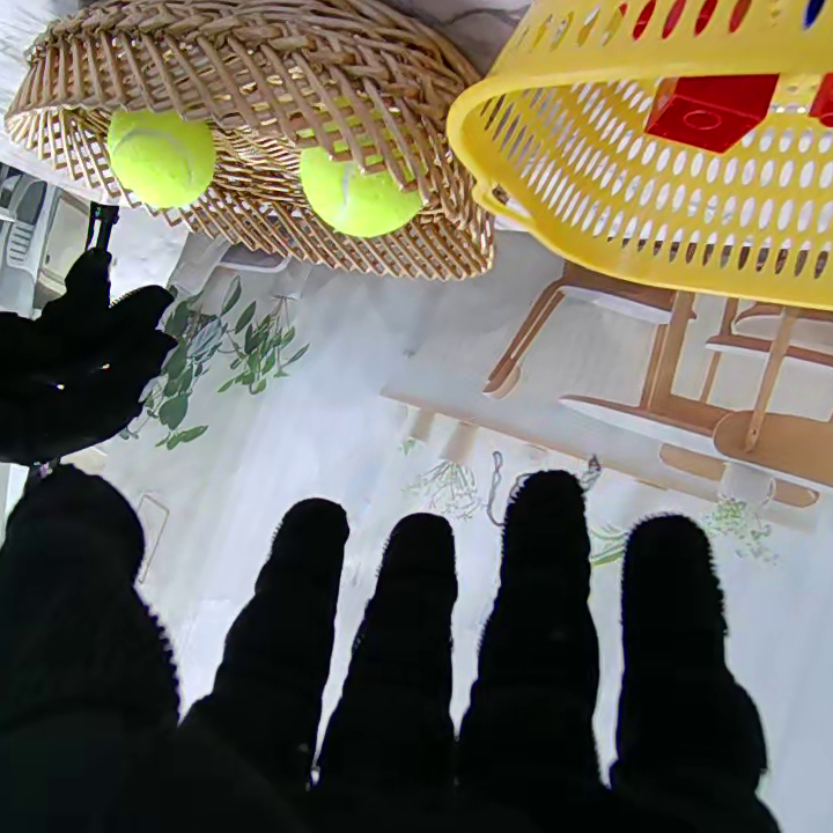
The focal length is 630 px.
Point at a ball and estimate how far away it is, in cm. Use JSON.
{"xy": [362, 204], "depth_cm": 29.9}
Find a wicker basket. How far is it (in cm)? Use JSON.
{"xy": [306, 73], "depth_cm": 23.8}
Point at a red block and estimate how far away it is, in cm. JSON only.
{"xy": [707, 111], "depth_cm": 21.6}
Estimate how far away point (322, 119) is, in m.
0.24
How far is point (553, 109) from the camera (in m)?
0.22
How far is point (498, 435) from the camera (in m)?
0.74
